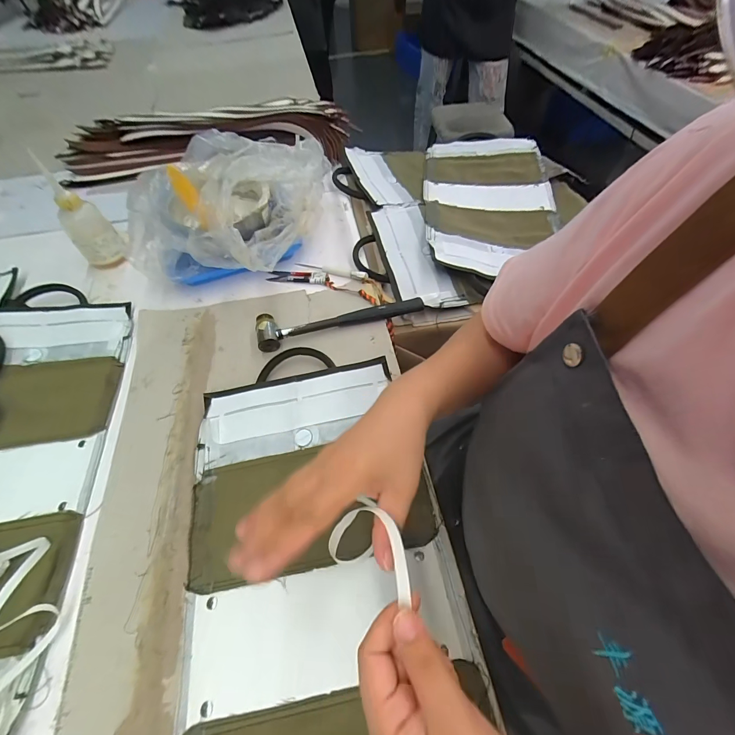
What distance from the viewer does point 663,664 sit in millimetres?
161

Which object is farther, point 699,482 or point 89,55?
point 89,55

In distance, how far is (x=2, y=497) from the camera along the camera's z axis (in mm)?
399

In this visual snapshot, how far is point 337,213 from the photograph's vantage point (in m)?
0.666

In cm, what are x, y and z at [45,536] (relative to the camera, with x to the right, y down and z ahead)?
(-33.9, 17.8, 36.9)

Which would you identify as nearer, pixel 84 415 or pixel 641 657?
pixel 641 657

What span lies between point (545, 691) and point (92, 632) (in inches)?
15.21

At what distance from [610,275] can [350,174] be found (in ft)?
2.196

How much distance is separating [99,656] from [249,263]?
435mm

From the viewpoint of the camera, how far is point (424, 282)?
0.548 meters

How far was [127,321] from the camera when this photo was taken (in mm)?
541

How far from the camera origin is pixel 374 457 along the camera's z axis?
24.4cm

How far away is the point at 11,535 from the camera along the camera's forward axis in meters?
0.371

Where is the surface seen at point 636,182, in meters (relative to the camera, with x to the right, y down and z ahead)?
(0.157, -0.108, 0.204)

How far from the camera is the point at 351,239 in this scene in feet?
2.032

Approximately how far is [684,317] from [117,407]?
0.564 meters

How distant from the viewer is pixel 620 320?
198mm

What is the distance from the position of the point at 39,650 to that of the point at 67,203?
0.571m

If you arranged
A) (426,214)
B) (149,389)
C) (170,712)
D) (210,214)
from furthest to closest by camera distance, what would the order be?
(426,214), (149,389), (210,214), (170,712)

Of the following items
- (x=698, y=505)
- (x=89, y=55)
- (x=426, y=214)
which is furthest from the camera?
(x=89, y=55)

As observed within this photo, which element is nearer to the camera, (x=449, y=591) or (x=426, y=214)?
(x=449, y=591)

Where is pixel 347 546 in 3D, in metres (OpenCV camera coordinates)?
(-0.020, 0.175, 0.343)

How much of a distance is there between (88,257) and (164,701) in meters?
0.629
